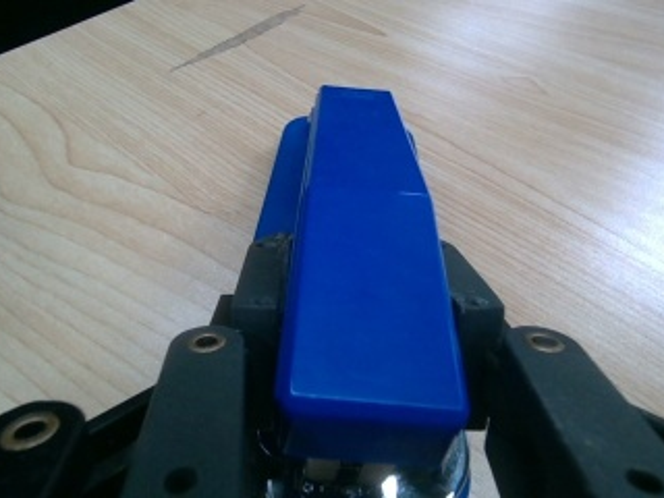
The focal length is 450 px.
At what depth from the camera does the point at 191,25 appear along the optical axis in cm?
22.8

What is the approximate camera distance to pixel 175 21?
23.0cm

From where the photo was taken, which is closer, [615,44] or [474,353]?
[474,353]

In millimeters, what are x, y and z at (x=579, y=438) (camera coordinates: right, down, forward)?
(29, 22, 53)

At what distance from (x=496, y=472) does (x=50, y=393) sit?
10.4cm

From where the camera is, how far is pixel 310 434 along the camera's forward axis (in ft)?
0.206

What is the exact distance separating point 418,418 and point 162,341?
8.3cm

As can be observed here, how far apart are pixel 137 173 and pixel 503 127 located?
14.6cm

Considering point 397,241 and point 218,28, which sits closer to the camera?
point 397,241

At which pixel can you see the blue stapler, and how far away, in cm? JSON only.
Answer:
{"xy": [362, 270], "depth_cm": 7.8}

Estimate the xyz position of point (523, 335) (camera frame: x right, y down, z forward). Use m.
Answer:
(0.031, 0.014, 0.074)

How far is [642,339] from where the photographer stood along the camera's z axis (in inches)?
5.17

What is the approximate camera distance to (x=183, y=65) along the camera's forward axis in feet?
0.673

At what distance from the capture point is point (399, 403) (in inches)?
2.40

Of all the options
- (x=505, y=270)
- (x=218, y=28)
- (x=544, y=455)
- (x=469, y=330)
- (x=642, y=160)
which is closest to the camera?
(x=544, y=455)

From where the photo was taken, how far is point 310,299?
7.3 cm

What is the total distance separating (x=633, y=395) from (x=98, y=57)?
244 mm

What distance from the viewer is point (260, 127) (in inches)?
7.09
